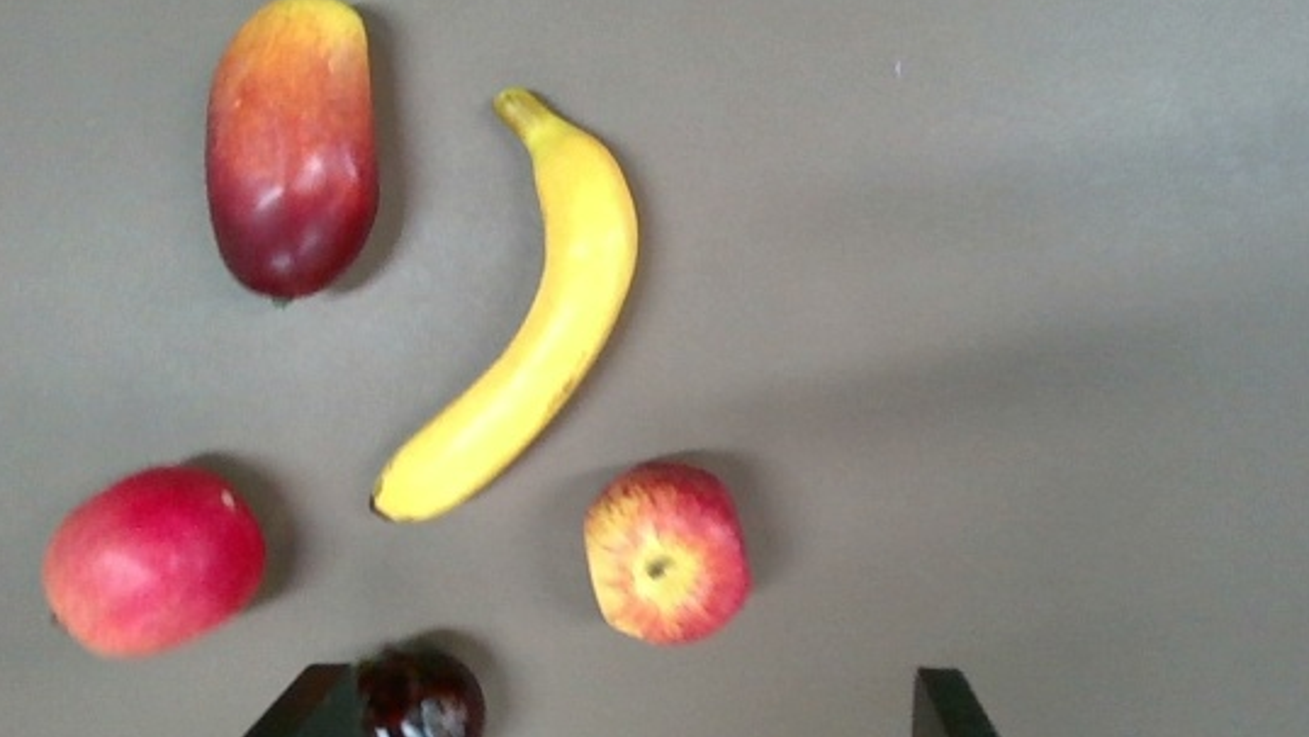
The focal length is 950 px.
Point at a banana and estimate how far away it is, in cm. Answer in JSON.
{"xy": [495, 422], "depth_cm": 38.5}
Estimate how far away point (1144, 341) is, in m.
0.42
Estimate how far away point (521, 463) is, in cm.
42.7
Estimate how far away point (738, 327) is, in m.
0.42
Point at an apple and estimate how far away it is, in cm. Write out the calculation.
Pixel: (663, 531)
Edge pixels: (648, 464), (683, 640)
Size in pixels = sqrt((683 - 648)**2 + (640 - 464)**2) = 179 px
Actual size ~ 7.1 cm
Depth = focal length * actual size / size in pixels = 950 * 7.1 / 179 = 37.7 cm
